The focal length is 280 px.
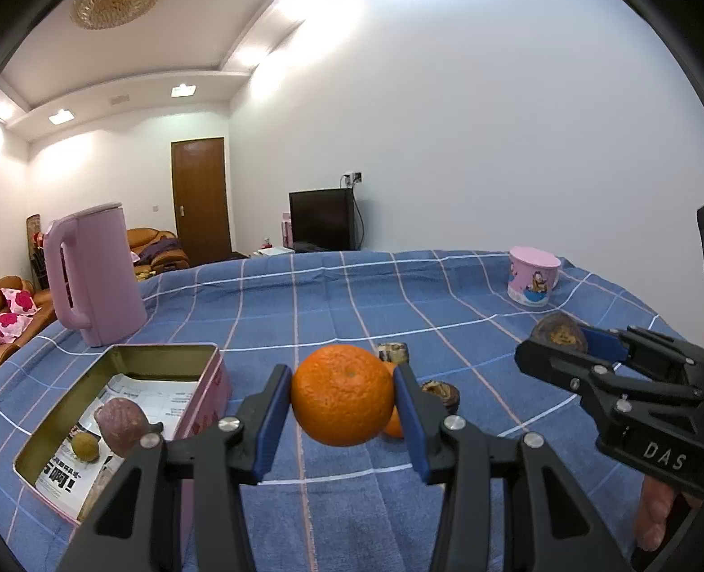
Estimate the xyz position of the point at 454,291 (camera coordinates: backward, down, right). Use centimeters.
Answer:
(-46.9, 0.8, 18.4)

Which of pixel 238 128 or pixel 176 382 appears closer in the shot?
pixel 176 382

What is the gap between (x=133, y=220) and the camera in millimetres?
3007

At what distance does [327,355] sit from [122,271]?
16.27 inches

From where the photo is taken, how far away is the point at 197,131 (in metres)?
3.33

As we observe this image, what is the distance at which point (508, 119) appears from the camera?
879mm

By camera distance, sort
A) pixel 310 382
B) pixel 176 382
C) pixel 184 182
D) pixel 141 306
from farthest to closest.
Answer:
1. pixel 184 182
2. pixel 141 306
3. pixel 176 382
4. pixel 310 382

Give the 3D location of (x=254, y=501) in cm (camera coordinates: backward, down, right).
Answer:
(-12.6, 13.5, -6.1)

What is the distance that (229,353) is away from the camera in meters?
0.30

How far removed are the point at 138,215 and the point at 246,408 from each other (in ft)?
14.49

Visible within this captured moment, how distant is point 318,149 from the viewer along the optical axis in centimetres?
198.7

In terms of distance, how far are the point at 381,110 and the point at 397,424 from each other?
170.7 centimetres

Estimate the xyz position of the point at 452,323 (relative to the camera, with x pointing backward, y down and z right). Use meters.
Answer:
(-0.361, 0.050, 0.140)

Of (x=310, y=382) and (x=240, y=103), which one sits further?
(x=240, y=103)

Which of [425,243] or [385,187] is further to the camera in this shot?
[385,187]

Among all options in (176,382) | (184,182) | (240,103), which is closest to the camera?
(176,382)

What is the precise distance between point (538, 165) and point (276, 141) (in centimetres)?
245.9

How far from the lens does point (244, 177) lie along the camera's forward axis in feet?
11.09

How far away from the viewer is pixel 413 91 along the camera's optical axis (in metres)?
1.20

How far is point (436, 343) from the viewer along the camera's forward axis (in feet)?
1.02

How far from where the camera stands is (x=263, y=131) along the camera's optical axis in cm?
269.3

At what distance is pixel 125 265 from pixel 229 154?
4.29 meters

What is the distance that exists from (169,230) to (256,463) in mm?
4447
